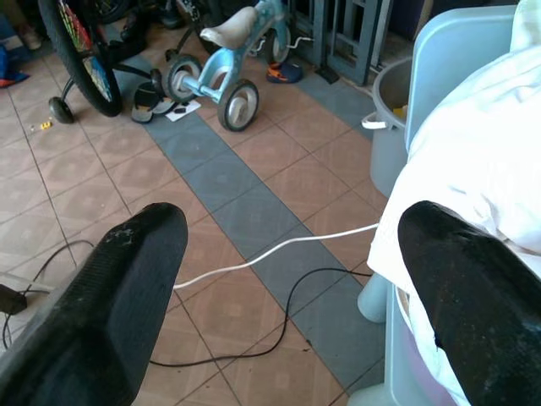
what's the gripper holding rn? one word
nothing
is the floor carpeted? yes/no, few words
no, it's tiled
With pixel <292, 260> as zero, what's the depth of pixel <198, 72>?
Around 32.6 centimeters deeper.
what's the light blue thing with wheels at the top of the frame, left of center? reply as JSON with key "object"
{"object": "kids' tricycle"}
